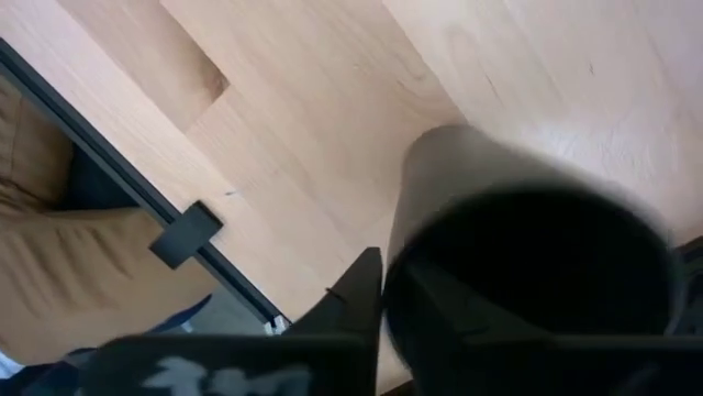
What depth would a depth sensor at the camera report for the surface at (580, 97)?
192 mm

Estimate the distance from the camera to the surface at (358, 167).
220 mm

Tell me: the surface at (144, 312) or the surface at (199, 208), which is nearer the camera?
the surface at (199, 208)

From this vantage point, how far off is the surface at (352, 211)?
232 mm

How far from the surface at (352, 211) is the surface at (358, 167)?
30 mm

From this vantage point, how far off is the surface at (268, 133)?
217 mm

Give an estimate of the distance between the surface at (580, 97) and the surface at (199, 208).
240 mm

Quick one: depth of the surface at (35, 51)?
210 mm

